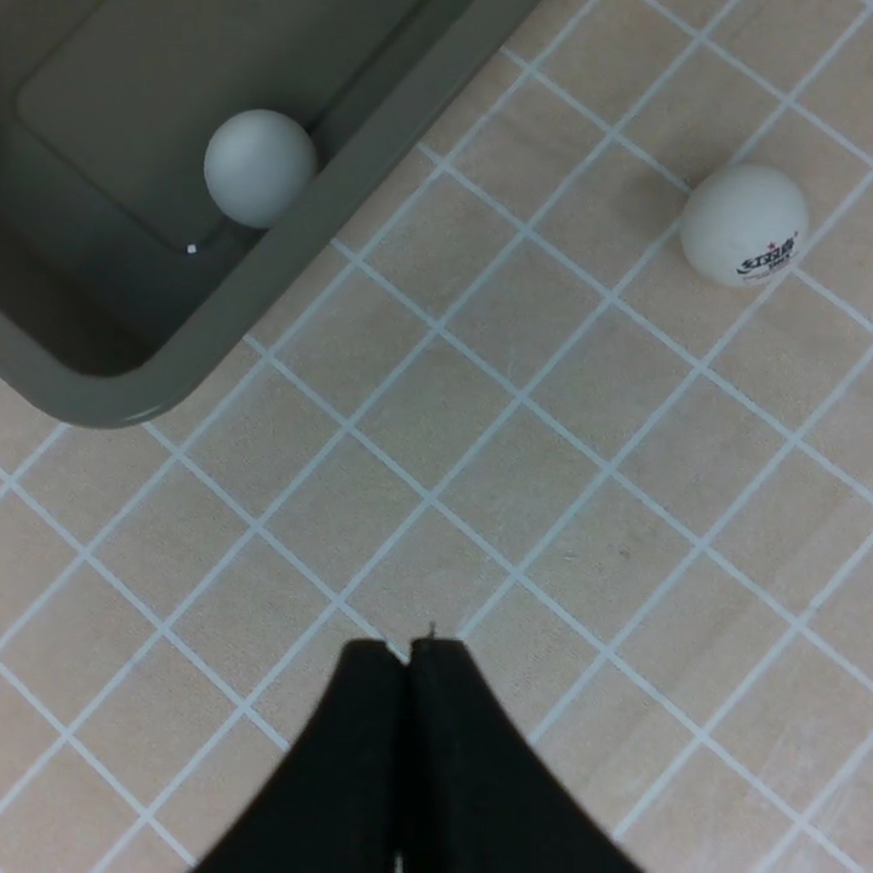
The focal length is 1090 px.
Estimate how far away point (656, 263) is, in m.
0.39
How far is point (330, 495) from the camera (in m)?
0.38
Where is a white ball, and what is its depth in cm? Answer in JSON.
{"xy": [745, 214], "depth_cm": 34.7}
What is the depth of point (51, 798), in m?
0.37
